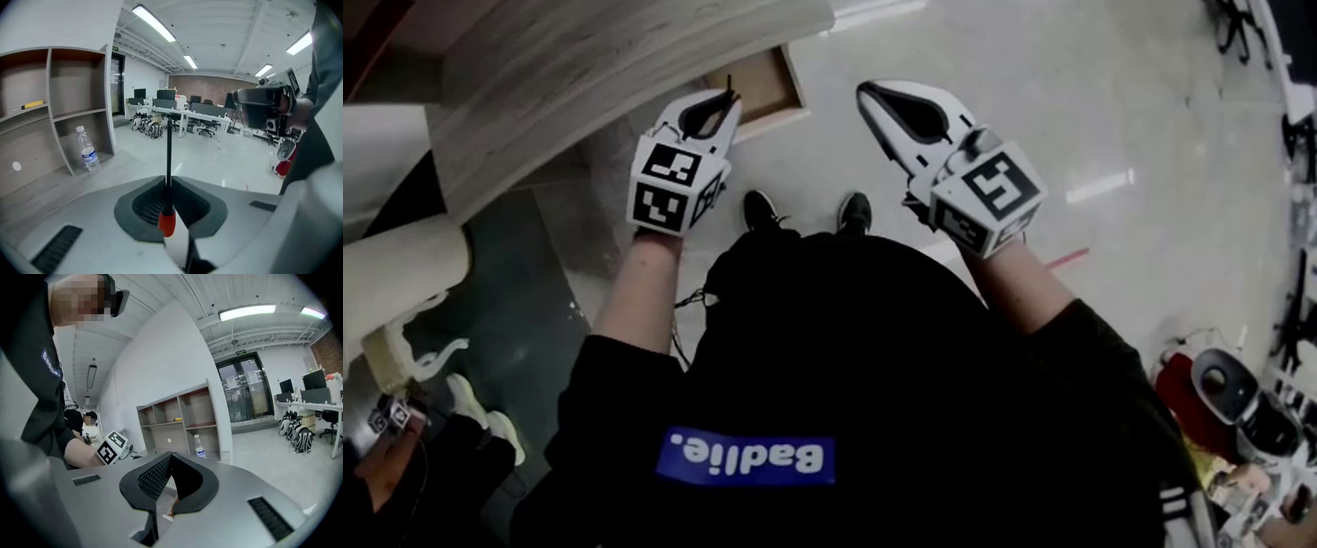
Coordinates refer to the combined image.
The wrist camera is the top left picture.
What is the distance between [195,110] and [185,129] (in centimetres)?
97.5

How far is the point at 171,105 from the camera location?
2.38 meters

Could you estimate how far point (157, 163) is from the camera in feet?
5.07

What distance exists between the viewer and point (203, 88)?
4.31m

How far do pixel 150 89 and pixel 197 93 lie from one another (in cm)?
255.6

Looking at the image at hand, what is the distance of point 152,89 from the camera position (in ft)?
13.68

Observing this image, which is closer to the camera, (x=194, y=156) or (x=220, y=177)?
(x=220, y=177)

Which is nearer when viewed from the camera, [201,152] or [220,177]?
[220,177]

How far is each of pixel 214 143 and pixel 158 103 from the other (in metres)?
2.10

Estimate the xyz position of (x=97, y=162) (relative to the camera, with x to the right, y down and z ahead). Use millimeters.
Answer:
(-374, 135, 363)

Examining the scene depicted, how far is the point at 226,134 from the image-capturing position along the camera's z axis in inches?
134.39

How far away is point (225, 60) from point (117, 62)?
4.07 m

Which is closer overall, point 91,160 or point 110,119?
point 91,160

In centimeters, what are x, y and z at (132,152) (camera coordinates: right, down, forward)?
(-81.5, 32.4, 176.3)

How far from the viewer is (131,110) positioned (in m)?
3.37

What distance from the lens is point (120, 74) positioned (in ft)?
8.43

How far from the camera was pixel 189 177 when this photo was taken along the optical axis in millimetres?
1353

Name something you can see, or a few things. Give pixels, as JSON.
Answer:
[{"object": "screwdriver", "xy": [166, 221]}, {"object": "water bottle", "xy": [88, 152]}]
